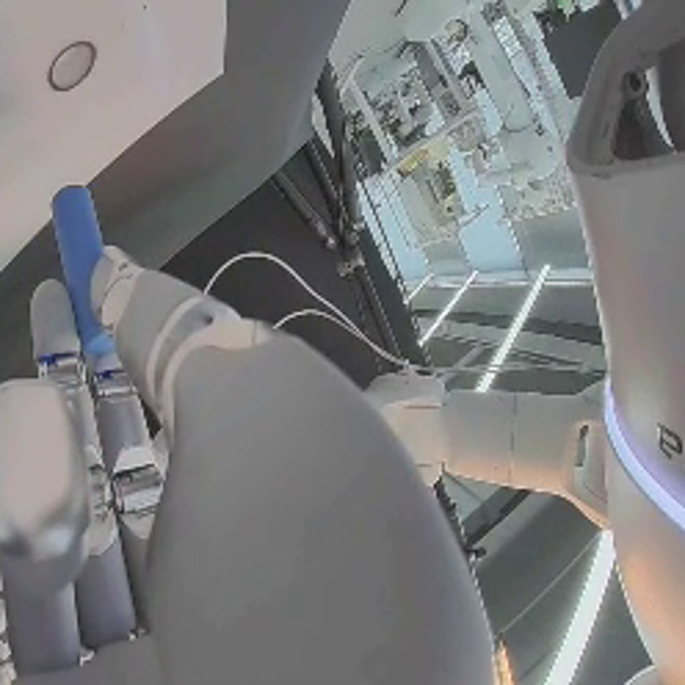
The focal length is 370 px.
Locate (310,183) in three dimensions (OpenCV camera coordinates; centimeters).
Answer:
(-5.1, -24.9, 72.0)

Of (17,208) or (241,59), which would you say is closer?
(17,208)

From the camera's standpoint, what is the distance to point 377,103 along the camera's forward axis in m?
3.338

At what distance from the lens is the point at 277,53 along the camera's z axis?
268 mm

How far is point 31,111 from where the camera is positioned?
0.109 metres

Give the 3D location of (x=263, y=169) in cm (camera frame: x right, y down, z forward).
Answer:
(-11.2, -22.0, 56.3)

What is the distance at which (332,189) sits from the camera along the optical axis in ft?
2.379

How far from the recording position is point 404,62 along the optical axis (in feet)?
10.667

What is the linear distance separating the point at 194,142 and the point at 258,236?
14.59 inches

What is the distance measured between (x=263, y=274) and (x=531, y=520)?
3.568 m

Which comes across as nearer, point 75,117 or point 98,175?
point 75,117

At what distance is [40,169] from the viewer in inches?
5.58

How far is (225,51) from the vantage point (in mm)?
209

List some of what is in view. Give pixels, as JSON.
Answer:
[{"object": "slim blue peg", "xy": [73, 252]}, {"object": "small ring", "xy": [70, 70]}]

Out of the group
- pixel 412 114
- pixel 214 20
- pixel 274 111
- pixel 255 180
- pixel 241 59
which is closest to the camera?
pixel 214 20

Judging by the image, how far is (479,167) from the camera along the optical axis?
128.65 inches

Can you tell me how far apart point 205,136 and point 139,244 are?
0.163m

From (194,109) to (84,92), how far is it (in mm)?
119
